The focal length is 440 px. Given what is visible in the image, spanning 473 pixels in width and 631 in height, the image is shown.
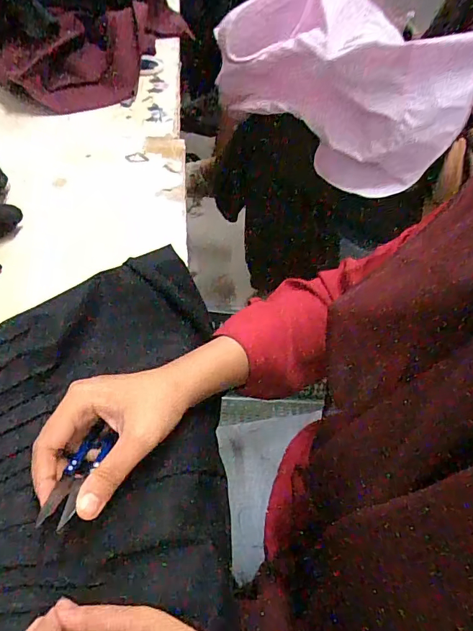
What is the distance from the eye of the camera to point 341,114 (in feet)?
2.35

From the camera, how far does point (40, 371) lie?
33.7cm

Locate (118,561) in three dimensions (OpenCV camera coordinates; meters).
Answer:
(-0.103, 0.214, 0.377)

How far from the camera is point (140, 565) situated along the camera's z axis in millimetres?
384

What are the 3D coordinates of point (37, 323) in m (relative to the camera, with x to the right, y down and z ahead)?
(-0.156, 0.006, 0.343)

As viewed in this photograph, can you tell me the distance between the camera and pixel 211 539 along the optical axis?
41.3 centimetres

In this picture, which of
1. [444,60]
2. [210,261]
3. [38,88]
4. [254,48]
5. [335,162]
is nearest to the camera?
[444,60]

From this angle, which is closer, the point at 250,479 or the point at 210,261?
the point at 250,479

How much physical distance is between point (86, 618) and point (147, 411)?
11.9 cm

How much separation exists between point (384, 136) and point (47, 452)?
65.1cm

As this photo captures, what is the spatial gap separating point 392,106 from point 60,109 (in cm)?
51.7

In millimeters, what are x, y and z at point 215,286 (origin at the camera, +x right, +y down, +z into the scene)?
(-73, -100, 1521)

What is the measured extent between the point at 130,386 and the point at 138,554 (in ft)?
0.60

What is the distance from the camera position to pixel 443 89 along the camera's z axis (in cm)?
62.4

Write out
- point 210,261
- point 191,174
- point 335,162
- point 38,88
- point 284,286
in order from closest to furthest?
point 284,286
point 38,88
point 335,162
point 191,174
point 210,261

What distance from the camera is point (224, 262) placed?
150.9cm

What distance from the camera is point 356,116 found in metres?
0.69

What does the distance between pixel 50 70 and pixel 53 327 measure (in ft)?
1.67

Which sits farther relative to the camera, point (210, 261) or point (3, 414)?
point (210, 261)

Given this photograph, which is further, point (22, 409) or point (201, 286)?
point (201, 286)

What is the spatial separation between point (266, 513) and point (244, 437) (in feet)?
0.30

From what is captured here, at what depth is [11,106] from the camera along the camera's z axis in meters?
0.68

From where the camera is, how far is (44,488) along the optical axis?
0.27 meters
